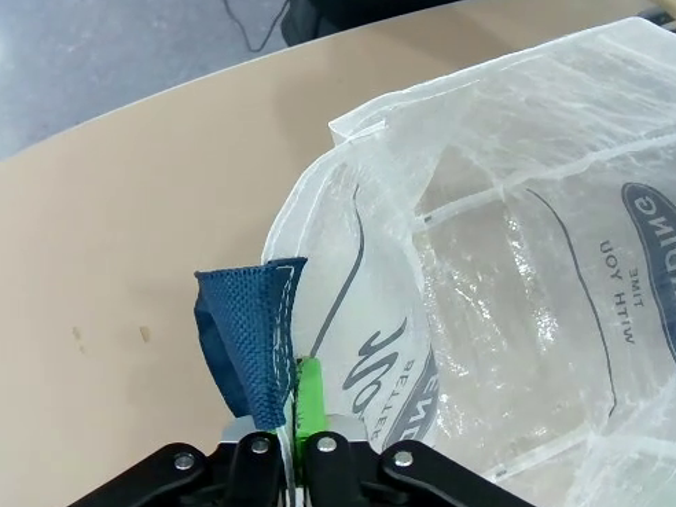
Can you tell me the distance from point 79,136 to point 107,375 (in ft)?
0.67

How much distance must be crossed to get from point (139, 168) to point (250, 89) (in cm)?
11.4

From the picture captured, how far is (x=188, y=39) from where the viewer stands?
118.8 centimetres

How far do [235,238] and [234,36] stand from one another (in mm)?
1011

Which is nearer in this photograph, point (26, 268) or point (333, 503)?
point (333, 503)

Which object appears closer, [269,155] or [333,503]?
[333,503]

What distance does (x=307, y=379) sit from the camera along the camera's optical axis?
13.5cm

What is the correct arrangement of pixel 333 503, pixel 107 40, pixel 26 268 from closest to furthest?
pixel 333 503 → pixel 26 268 → pixel 107 40

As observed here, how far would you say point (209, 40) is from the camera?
1.19m

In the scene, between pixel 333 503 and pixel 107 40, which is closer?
pixel 333 503

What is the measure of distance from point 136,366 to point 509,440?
294 mm

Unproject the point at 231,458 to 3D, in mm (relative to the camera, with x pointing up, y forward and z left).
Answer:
(-45, 100, 23)

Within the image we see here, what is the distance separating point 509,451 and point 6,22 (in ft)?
5.35

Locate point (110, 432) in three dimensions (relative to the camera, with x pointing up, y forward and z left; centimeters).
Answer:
(-14.3, 34.9, 18.0)

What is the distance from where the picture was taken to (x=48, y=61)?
114.5cm

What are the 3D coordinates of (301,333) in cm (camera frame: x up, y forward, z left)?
(-2.4, 14.9, 1.1)

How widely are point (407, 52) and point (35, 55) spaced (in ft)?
4.04

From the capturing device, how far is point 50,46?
115.2 cm

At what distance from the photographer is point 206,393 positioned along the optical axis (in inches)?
14.23

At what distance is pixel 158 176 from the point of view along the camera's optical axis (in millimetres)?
381

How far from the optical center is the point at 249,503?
0.272ft

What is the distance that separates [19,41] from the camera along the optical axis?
114.7cm

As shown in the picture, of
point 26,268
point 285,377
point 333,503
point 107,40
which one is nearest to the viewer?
point 333,503
